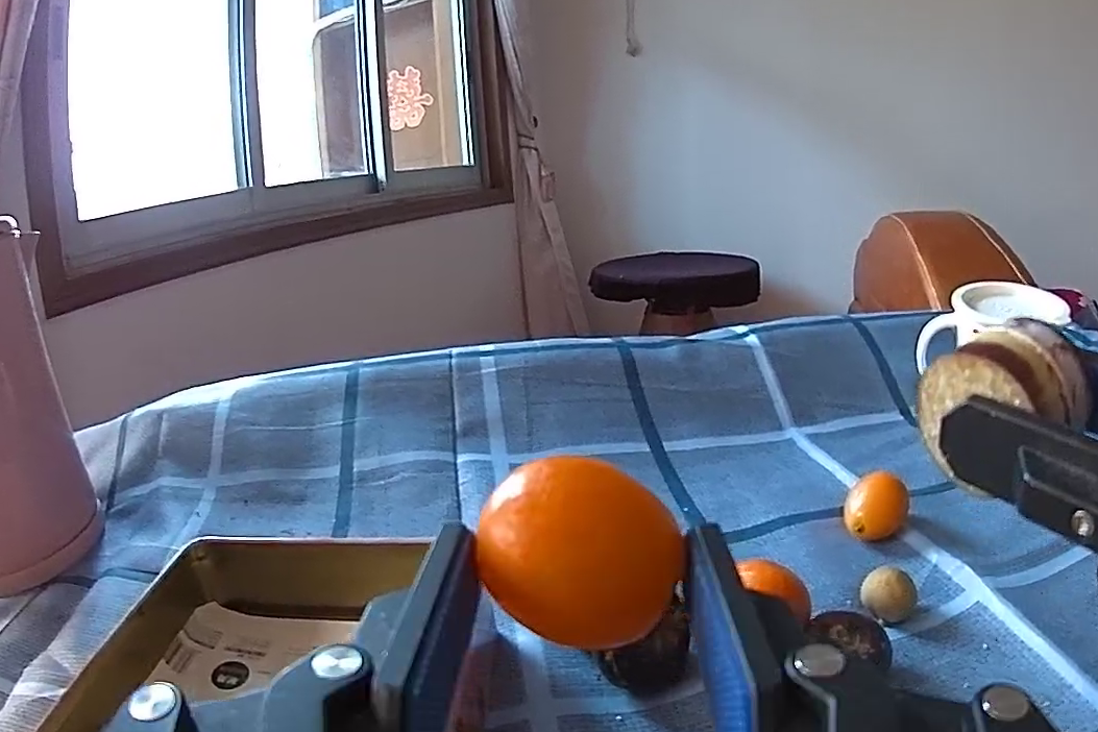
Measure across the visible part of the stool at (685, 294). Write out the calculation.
Real span: about 56.9 cm
Endpoints: (592, 294), (758, 294)
Span in pixels = 758 - 592 = 166 px
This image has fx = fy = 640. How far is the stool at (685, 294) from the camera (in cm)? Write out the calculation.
Distance from the camera = focal length * real span / span in pixels = 640 * 56.9 / 166 = 219.4 cm
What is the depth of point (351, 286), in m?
1.635
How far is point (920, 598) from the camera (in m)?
0.259
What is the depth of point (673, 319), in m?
2.185
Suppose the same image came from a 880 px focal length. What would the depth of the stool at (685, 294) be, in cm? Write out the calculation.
Distance from the camera = focal length * real span / span in pixels = 880 * 56.9 / 166 = 301.6 cm
